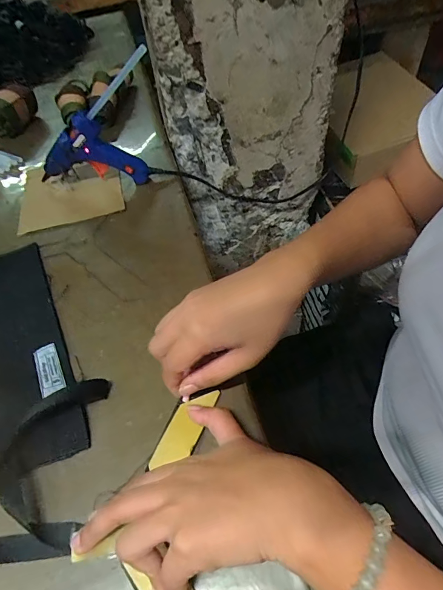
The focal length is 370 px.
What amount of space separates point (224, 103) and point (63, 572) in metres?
0.459

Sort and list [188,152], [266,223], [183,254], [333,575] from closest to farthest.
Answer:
[333,575], [183,254], [188,152], [266,223]

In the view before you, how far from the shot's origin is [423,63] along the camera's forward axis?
88.4 centimetres

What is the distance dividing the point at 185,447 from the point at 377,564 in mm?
149

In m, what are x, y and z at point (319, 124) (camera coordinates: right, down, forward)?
(0.128, -0.222, 0.476)

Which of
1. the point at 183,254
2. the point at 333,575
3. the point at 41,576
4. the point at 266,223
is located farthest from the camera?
the point at 266,223

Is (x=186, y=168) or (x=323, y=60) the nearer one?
(x=323, y=60)

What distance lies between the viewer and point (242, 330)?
9.92 inches

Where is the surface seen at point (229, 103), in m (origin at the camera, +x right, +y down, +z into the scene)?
(0.009, -0.223, 0.426)

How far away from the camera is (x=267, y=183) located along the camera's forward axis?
1.745ft

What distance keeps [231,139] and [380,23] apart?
0.554 metres

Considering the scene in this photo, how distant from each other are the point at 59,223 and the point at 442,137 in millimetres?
416

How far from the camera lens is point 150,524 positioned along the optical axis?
0.210 m

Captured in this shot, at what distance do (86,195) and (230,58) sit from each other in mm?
245

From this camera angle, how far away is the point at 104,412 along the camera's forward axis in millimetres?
306

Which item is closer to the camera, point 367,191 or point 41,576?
point 41,576

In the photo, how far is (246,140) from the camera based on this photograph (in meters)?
0.467

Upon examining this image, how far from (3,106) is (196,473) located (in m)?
0.619

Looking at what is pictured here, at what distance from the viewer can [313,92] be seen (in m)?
0.440

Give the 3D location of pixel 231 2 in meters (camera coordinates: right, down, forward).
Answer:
(0.010, -0.279, 0.348)

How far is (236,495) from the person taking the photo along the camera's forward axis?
201mm

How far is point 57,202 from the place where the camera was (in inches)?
18.84

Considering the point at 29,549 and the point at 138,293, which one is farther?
the point at 138,293
